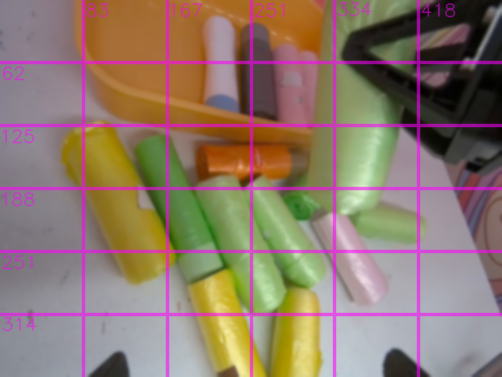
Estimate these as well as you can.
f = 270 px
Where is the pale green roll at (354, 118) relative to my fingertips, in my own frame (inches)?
right by 2.5 inches, up by 2.5 inches, forward by 4.5 inches
